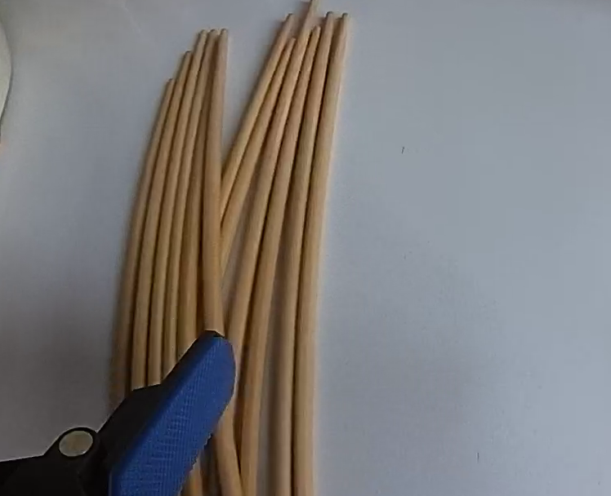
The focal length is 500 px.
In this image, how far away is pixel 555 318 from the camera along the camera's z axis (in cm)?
15.7

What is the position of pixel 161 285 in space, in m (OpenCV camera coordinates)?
(-0.059, 0.016, 0.197)

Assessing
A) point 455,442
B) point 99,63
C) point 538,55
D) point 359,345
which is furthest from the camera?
point 99,63

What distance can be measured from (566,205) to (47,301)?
0.238 metres

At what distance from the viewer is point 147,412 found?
0.088 metres

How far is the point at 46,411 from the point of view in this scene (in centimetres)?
20.4

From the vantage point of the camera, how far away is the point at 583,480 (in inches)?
5.31

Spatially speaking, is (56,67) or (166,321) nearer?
(166,321)

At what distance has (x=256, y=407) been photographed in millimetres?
174

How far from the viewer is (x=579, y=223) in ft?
0.545

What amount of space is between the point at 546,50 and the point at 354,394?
0.171 m

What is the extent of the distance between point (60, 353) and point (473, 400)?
180mm

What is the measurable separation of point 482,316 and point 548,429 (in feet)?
0.152

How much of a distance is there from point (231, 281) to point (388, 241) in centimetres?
6.3

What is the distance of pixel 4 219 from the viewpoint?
0.258m

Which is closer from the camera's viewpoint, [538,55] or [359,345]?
[359,345]

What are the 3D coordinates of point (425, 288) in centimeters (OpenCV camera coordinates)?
(4.3, 1.5, 17.5)

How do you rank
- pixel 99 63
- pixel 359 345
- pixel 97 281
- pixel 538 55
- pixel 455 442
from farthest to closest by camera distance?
1. pixel 99 63
2. pixel 97 281
3. pixel 538 55
4. pixel 359 345
5. pixel 455 442

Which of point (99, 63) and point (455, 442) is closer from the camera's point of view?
point (455, 442)

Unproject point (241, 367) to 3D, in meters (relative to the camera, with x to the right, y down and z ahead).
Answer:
(-0.025, 0.043, 0.181)

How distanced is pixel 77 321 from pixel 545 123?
0.225 m

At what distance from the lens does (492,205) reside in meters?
0.179

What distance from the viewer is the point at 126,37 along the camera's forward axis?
11.27 inches
